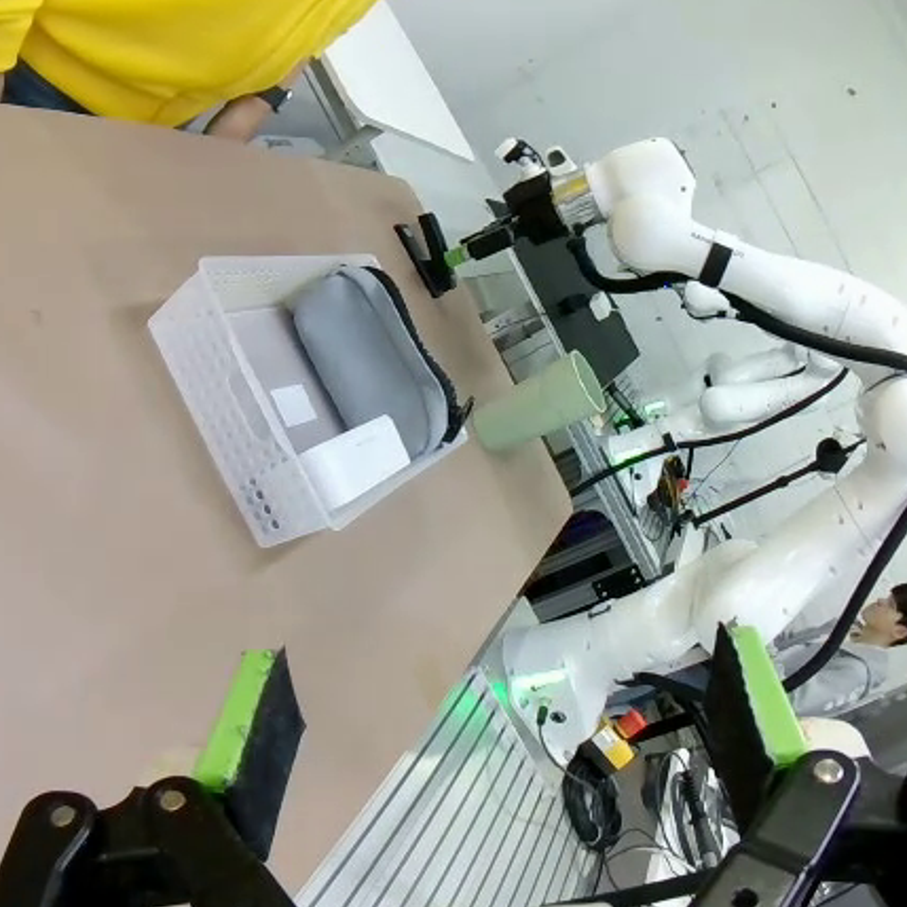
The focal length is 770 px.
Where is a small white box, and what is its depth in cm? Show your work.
Position in the image: (366, 455)
Edges: (343, 434), (371, 489)
Span in pixels = sqrt((371 - 343)**2 + (489 - 434)**2) = 62 px
Real span ~ 4.7 cm
Depth = focal length * real span / span in pixels = 770 * 4.7 / 62 = 58.4 cm
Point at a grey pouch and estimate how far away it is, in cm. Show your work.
Position in the image: (375, 368)
Edges: (326, 279), (426, 453)
Span in pixels = sqrt((426 - 326)**2 + (453 - 279)**2) = 201 px
Real span ~ 18.4 cm
Depth = focal length * real span / span in pixels = 770 * 18.4 / 201 = 70.5 cm
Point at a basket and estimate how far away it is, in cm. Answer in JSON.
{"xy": [225, 337], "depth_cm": 51.0}
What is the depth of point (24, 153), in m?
0.494
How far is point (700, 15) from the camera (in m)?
2.540
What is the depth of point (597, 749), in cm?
110.0
